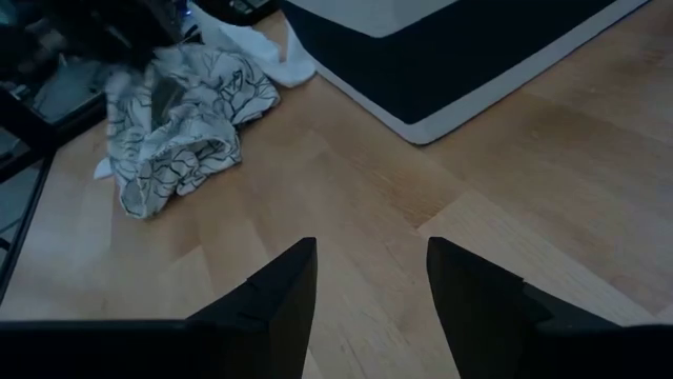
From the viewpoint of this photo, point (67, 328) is 0.03 meters away.
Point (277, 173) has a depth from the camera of 0.30 meters.
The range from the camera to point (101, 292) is 0.29 meters.
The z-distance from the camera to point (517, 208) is 0.19 meters.
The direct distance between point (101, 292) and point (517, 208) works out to 0.33 meters.
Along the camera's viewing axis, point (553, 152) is 0.21 meters out.
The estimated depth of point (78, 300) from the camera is 0.29 meters.
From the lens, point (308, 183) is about 0.28 meters away.
